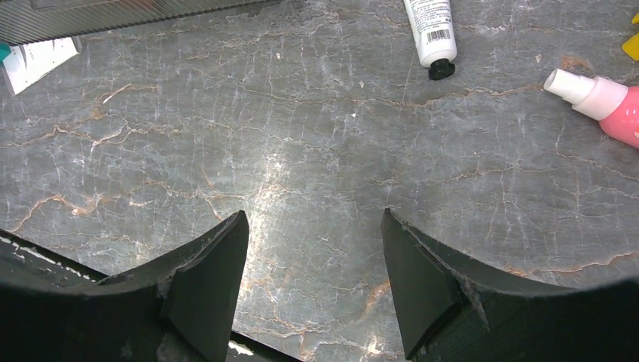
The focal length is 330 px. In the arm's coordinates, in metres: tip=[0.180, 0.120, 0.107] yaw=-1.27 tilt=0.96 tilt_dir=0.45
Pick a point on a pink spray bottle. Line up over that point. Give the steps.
Pink spray bottle: at (602, 98)
Spot straight below the gripper: (343, 211)
Offset right in the image ≈ 0.160 m
Offset up in the image ≈ 0.071 m
Image right, in the arm's axes = (cos(yaw), sin(yaw)) = (cos(-1.27), sin(-1.27)) = (0.296, -0.955)
Image up, in the arm's axes = (-sin(yaw), cos(yaw)) = (0.955, 0.296)
Move = offset right · image right + offset up · image up = 0.160 · (0.296, -0.955) + 0.071 · (0.955, 0.296) = (0.115, -0.132) m
Goal = tip + move = (0.180, 0.120) + (0.115, -0.132) = (0.295, -0.012) m
Length of the move = √(0.115² + (-0.132)²) = 0.175 m
Lined up to begin with (within 0.02 m)? 0.175 ≥ 0.02, so no
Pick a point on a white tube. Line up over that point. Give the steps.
White tube: at (442, 54)
Spot straight below the gripper: (343, 211)
Offset right in the image ≈ 0.071 m
Offset up in the image ≈ 0.108 m
Image right, in the arm's axes = (cos(yaw), sin(yaw)) = (cos(-1.27), sin(-1.27)) = (0.296, -0.955)
Image up, in the arm's axes = (-sin(yaw), cos(yaw)) = (0.955, 0.296)
Move = offset right · image right + offset up · image up = 0.071 · (0.296, -0.955) + 0.108 · (0.955, 0.296) = (0.124, -0.036) m
Goal = tip + move = (0.180, 0.120) + (0.124, -0.036) = (0.304, 0.084) m
Length of the move = √(0.124² + (-0.036)²) = 0.129 m
Lined up to begin with (within 0.02 m)? 0.129 ≥ 0.02, so no
